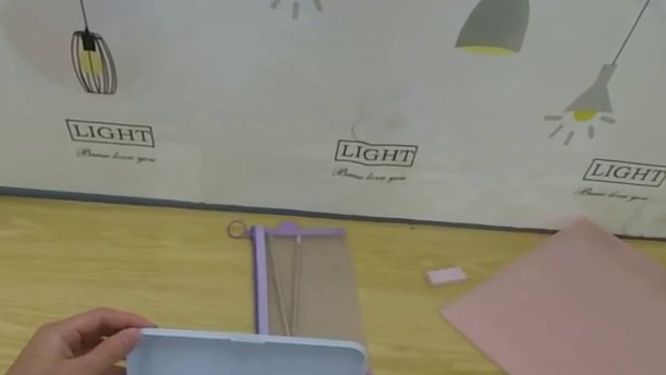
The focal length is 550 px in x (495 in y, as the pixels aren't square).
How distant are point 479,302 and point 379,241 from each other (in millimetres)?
141

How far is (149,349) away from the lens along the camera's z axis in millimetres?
428

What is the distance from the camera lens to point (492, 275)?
2.120 ft

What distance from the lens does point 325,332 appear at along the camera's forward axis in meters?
0.55

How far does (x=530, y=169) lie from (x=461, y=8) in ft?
0.75

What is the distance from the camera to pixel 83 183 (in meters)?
0.65

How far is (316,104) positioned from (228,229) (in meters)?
0.20

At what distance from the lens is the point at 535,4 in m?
0.54

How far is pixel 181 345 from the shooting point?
42.8 cm

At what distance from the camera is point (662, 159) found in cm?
65.3

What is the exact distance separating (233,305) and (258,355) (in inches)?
5.28

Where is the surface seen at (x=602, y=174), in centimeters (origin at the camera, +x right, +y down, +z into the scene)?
(30.9, -1.4, 66.2)

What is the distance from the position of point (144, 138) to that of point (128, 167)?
0.06 meters

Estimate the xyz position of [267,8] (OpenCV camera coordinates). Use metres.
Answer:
(-0.059, -0.174, 0.509)

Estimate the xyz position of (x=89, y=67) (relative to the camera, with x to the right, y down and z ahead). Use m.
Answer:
(-0.237, -0.129, 0.537)

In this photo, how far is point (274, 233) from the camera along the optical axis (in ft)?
2.15

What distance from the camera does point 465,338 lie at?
0.57m
